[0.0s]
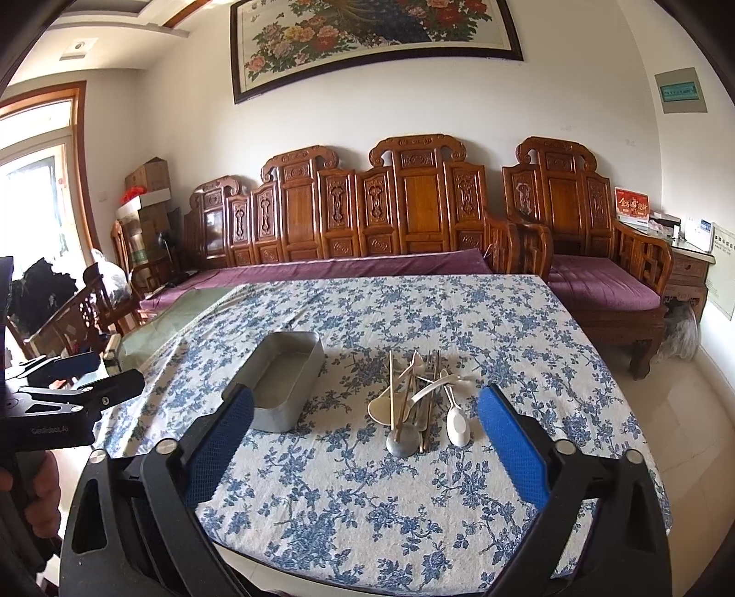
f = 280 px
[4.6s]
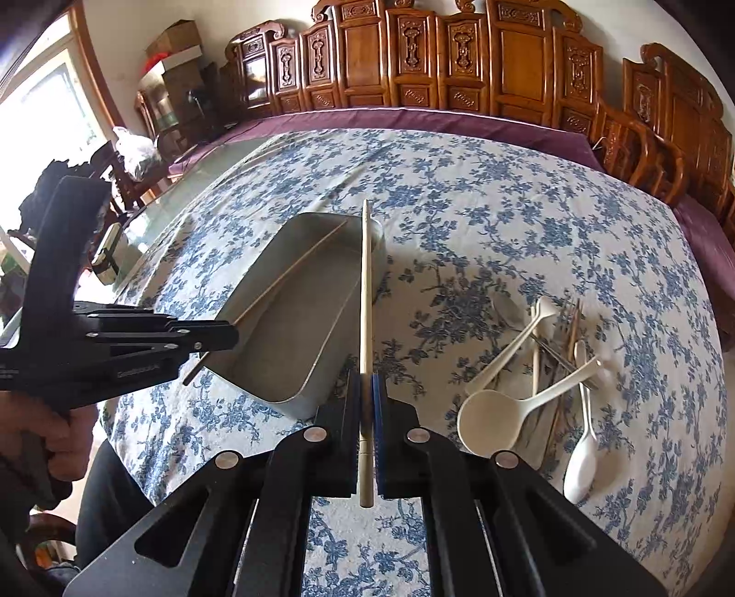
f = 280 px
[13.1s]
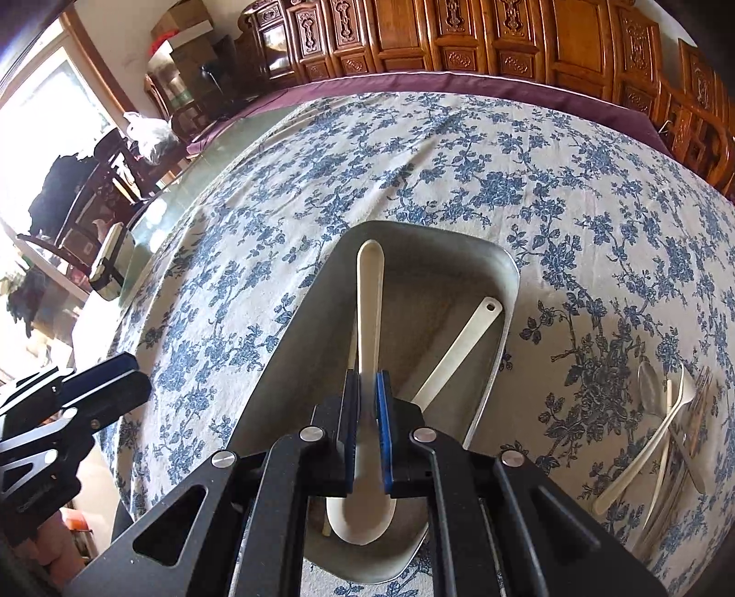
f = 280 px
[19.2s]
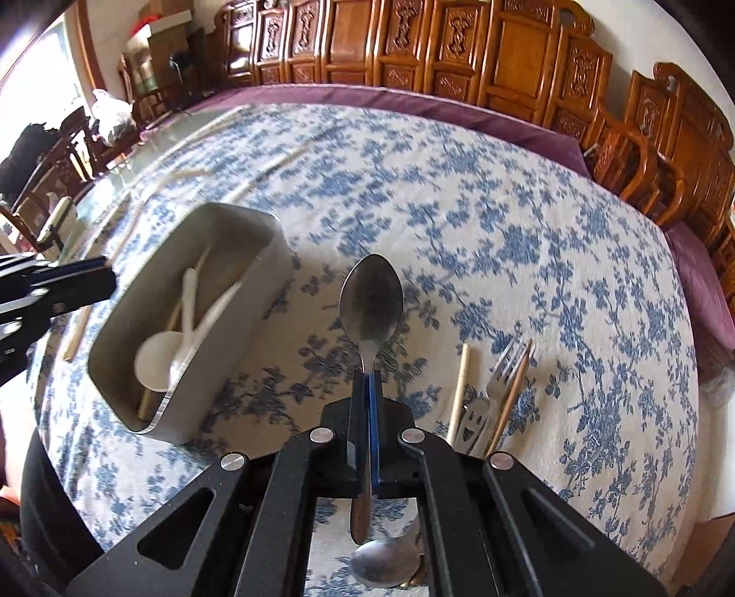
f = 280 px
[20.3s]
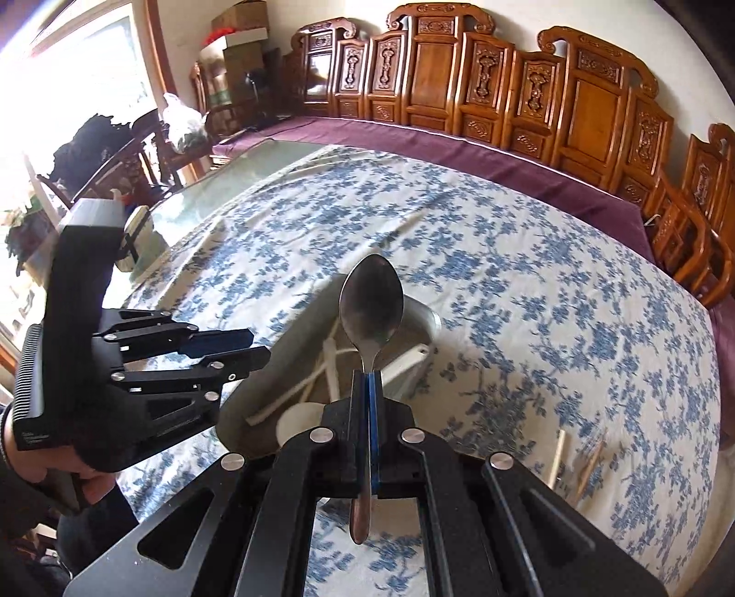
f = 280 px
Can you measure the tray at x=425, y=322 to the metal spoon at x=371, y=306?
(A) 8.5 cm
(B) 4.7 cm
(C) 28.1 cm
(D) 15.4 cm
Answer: D
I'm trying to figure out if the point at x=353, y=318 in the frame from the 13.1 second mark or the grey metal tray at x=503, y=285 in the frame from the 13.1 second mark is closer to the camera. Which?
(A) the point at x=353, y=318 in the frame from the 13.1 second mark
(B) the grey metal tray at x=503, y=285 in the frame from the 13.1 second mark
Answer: B
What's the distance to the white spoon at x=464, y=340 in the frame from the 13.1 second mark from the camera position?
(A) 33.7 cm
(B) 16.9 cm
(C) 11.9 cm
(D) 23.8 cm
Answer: B
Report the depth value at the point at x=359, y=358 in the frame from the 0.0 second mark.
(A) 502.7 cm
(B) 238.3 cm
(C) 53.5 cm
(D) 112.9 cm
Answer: C
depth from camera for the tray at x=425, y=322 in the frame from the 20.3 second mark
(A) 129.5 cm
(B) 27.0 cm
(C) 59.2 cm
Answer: B
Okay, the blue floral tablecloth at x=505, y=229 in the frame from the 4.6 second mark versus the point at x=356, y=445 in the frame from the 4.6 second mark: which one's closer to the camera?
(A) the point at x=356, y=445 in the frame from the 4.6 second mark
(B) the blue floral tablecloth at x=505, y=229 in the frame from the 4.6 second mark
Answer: A
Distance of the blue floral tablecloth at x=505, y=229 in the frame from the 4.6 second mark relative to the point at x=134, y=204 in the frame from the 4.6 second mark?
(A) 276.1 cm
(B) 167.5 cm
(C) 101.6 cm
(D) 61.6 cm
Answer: B
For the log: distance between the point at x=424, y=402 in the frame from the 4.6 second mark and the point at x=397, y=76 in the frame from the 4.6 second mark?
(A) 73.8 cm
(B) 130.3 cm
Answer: B
